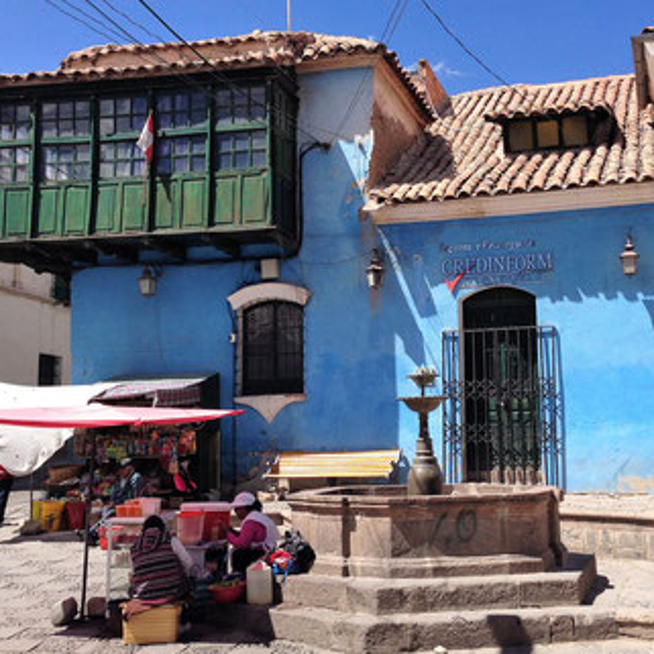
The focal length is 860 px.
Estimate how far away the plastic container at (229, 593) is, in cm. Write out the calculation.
Endpoints: (209, 590), (245, 585)
Physical size ≈ 33.0 cm
Size in pixels = sqrt((245 - 209)^2 + (590 - 585)^2) = 36 px
Depth = focal length * physical size / size in pixels = 860 * 33.0 / 36 = 788.3 cm
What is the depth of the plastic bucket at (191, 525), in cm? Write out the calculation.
Endpoints: (190, 510), (190, 546)
Physical size ≈ 38.1 cm
Size in pixels = 546 - 510 = 36 px
Depth = focal length * physical size / size in pixels = 860 * 38.1 / 36 = 910.2 cm
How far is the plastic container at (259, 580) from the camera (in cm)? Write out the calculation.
Endpoints: (259, 559), (259, 605)
Physical size ≈ 40.2 cm
Size in pixels = 605 - 559 = 46 px
Depth = focal length * physical size / size in pixels = 860 * 40.2 / 46 = 751.6 cm
